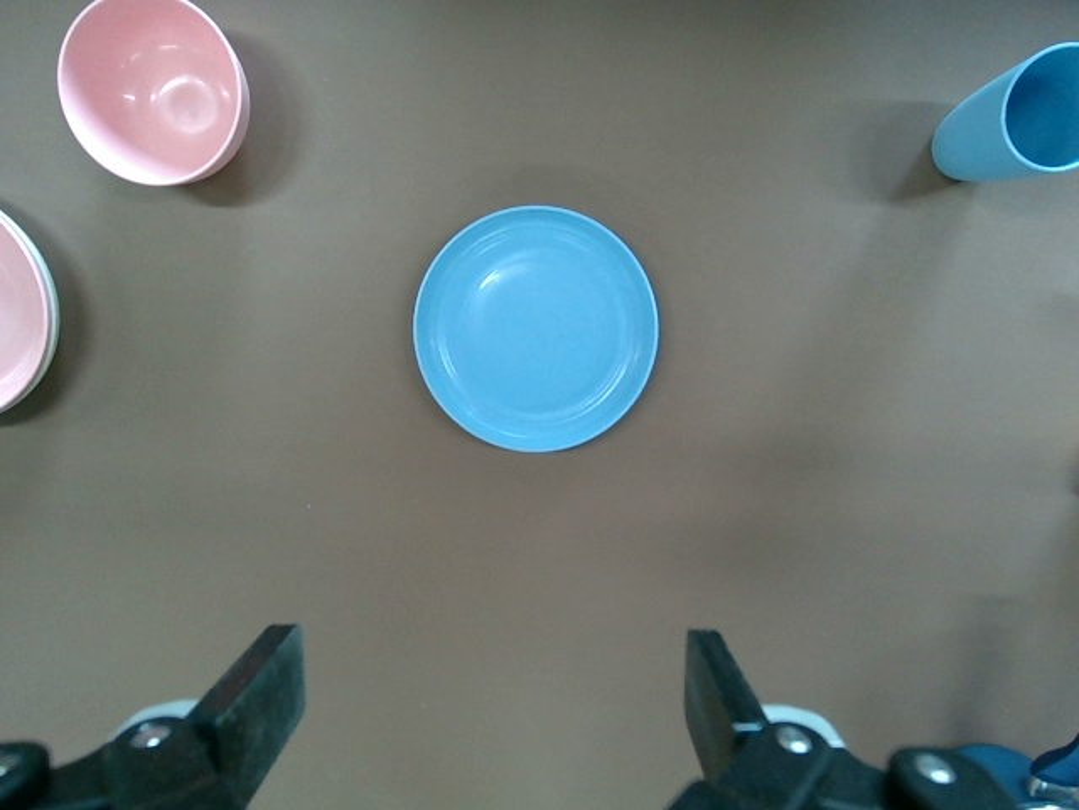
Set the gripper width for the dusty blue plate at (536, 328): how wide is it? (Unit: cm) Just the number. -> 20.2
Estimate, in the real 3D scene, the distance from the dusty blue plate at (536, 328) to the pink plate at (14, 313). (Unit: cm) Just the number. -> 44.4
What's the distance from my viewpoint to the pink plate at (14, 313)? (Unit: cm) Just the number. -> 54.9
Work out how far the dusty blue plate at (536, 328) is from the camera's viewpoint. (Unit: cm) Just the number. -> 54.8
